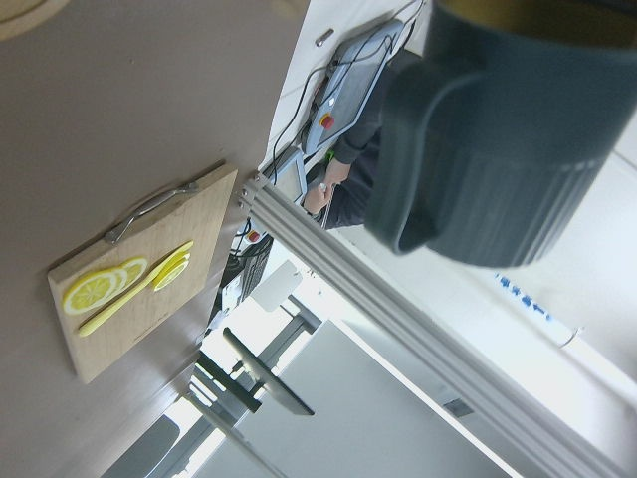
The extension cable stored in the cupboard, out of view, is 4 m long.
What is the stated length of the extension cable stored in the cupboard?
4 m

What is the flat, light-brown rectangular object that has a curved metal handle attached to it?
A wooden cutting board

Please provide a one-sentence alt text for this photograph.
A tilted view of a workspace shows a dark mug close to the camera, a wooden board with lemon slices, and a person in the background.

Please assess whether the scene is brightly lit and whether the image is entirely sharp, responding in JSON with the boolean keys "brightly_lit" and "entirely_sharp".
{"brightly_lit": true, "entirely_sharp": false}

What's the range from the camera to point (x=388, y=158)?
Around 0.16 m.

